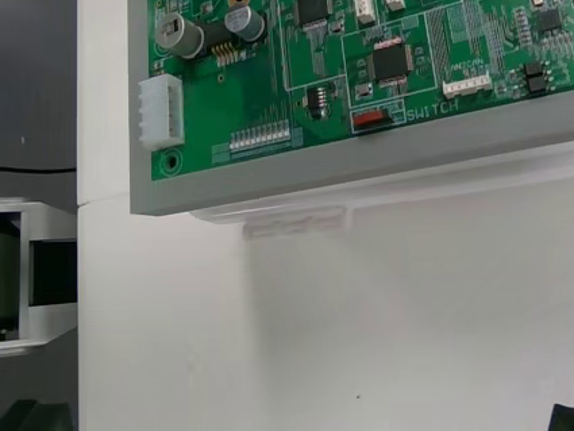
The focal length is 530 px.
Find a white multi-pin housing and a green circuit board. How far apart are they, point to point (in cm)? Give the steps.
White multi-pin housing: pixel (161, 104), depth ≈ 17.7 cm
Green circuit board: pixel (449, 27), depth ≈ 14.8 cm
Offset in the image plane ≈ 9.0 cm
Depth offset = 17.7 - 14.8 = 2.9 cm
Straight-line distance = sqrt(offset in the image plane^2 + depth offset^2) = sqrt(9.0^2 + 2.9^2) = 9.5 cm
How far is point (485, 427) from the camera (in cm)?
27.1
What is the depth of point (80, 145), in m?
0.421
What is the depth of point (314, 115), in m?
0.161
